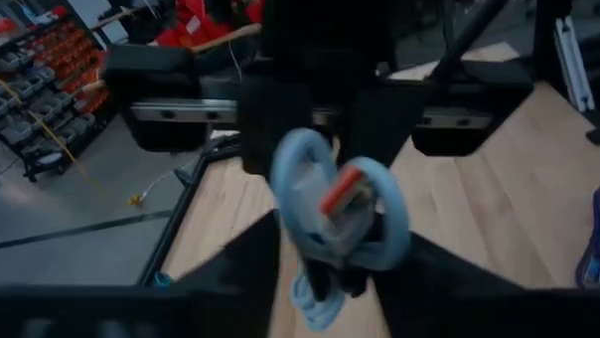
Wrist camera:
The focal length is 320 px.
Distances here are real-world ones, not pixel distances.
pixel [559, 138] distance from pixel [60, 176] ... 4.7m
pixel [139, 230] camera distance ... 2.4m
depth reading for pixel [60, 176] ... 3.8m
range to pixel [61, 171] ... 3.9m
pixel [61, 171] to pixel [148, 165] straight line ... 1.6m
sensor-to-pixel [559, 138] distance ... 0.5m
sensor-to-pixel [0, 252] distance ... 3.0m
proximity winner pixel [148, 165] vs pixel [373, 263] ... pixel [373, 263]
